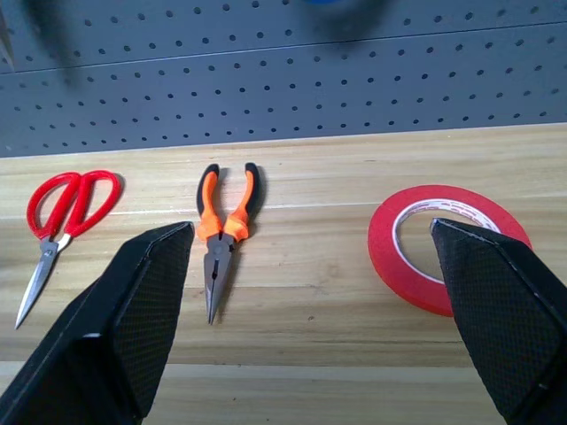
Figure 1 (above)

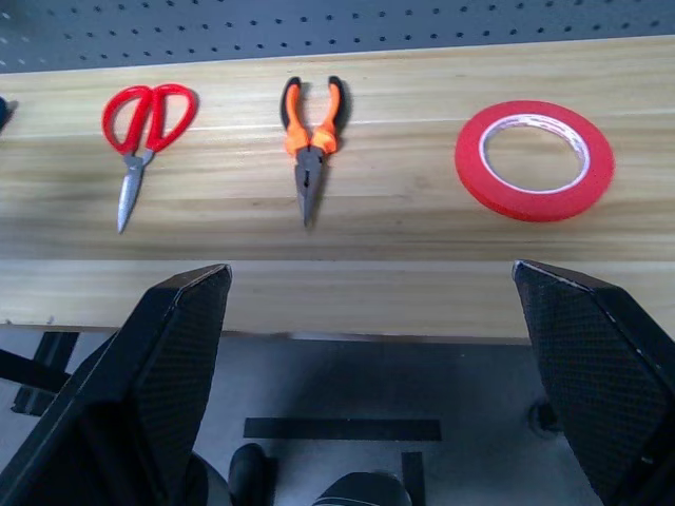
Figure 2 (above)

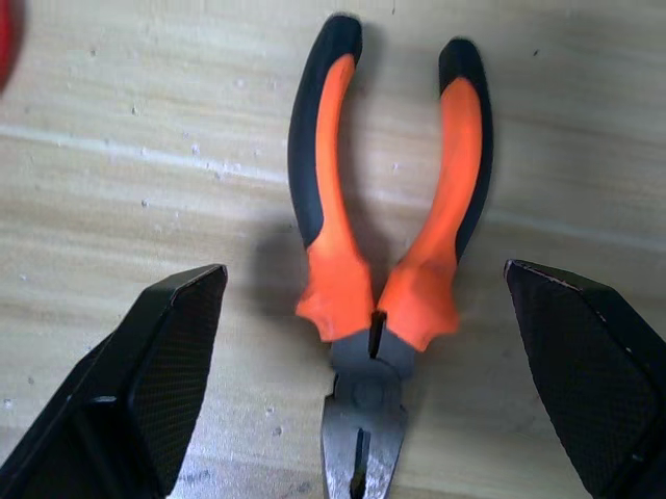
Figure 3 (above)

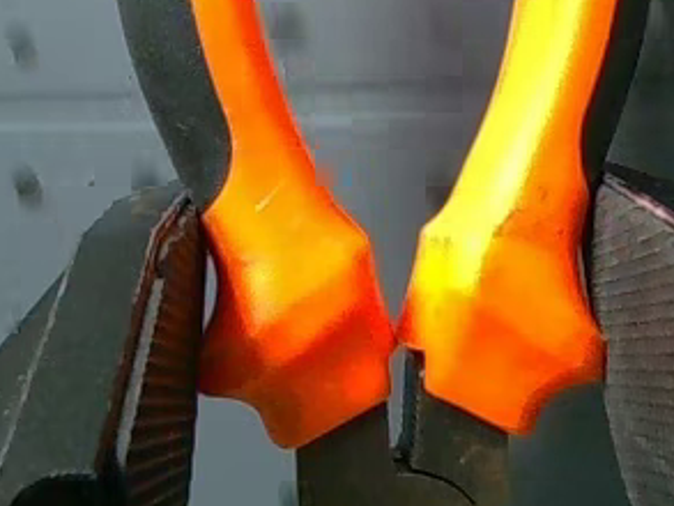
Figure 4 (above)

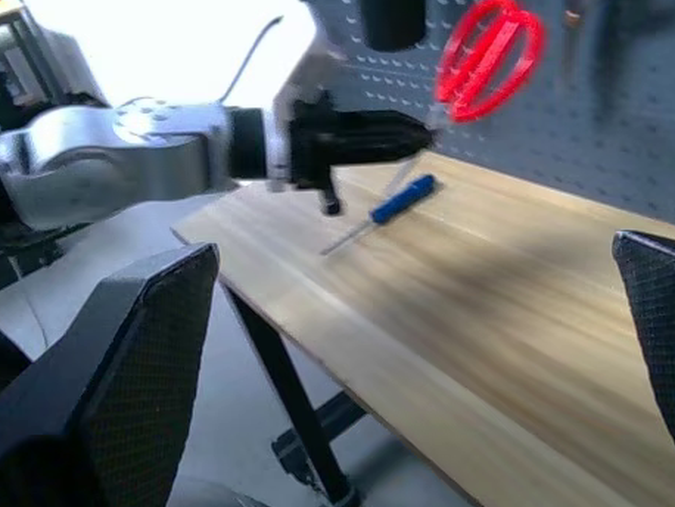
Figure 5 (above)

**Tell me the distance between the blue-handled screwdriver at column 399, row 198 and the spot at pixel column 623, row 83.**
25.1 cm

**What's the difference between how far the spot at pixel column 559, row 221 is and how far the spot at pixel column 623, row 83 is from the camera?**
9.2 cm

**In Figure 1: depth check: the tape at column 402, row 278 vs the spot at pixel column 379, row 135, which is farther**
The spot at pixel column 379, row 135

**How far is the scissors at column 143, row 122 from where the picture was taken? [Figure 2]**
38.7 cm

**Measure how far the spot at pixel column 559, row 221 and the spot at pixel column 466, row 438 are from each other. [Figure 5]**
24.3 cm

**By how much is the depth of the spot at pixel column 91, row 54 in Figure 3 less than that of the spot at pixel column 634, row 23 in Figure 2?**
24.5 cm

